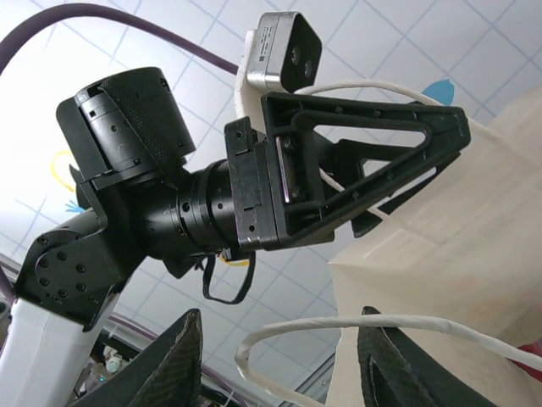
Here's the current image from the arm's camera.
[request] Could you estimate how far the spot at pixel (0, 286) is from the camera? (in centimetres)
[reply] ~21.6 centimetres.
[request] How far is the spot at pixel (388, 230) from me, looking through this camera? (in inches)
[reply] ~8.8 inches.
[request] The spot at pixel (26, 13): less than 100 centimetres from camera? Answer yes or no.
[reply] Yes.
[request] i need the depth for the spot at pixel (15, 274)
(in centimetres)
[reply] ~58.4 centimetres.
